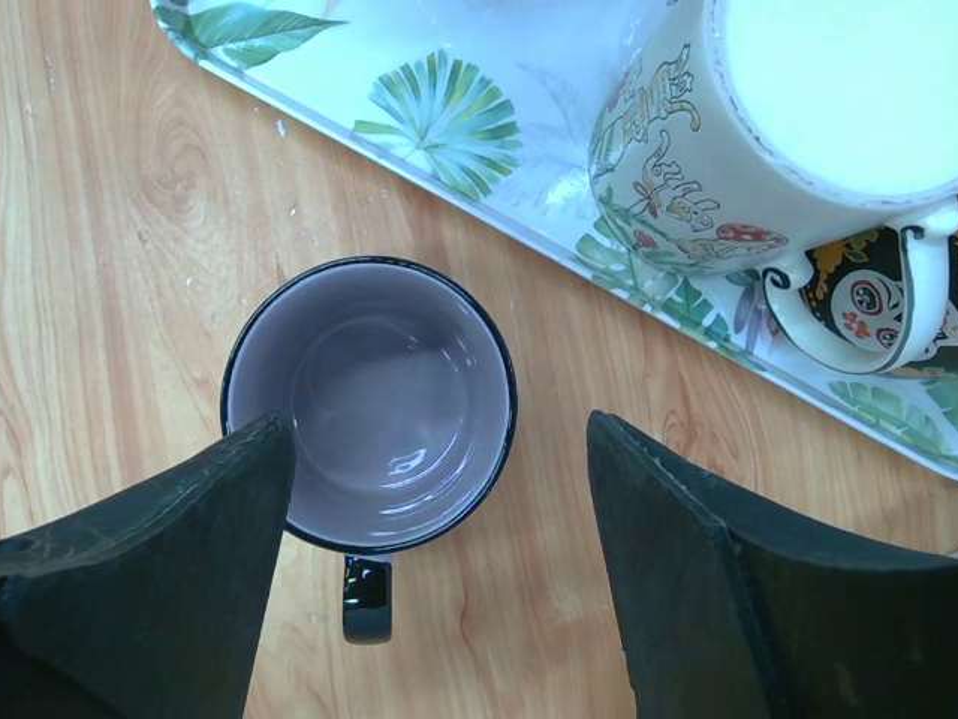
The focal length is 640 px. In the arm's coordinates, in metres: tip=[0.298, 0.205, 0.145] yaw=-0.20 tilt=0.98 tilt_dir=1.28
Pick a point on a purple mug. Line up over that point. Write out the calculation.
Purple mug: pixel (368, 355)
Going straight down, the gripper lands at: (395, 427)
Gap right in the picture ≈ -0.011 m
Gap up in the picture ≈ 0.029 m
Picture right, in the arm's axes = (cos(yaw), sin(yaw)) = (cos(-0.20), sin(-0.20)) = (0.980, -0.199)
Picture up, in the arm's axes = (-sin(yaw), cos(yaw)) = (0.199, 0.980)
Move = gap right × picture right + gap up × picture up = -0.011 × (0.980, -0.199) + 0.029 × (0.199, 0.980) = (-0.005, 0.031) m
New position = tip + move = (0.298, 0.205) + (-0.005, 0.031) = (0.293, 0.236) m
Distance to move = √((-0.005)² + 0.031²) = 0.031 m
Already lined up (within 0.02 m)? 0.031 ≥ 0.02, so no
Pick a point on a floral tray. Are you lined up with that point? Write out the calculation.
Floral tray: pixel (457, 86)
Going straight down, the gripper lands at: (395, 427)
Gap right in the picture ≈ 0.027 m
Gap up in the picture ≈ 0.150 m
Picture right, in the arm's axes = (cos(yaw), sin(yaw)) = (cos(-0.20), sin(-0.20)) = (0.980, -0.199)
Picture up, in the arm's axes = (-sin(yaw), cos(yaw)) = (0.199, 0.980)
Move = gap right × picture right + gap up × picture up = 0.027 × (0.980, -0.199) + 0.150 × (0.199, 0.980) = (0.056, 0.142) m
New position = tip + move = (0.298, 0.205) + (0.056, 0.142) = (0.354, 0.347) m
Distance to move = √(0.056² + 0.142²) = 0.153 m
Lined up (within 0.02 m)? 0.153 ≥ 0.02, so no
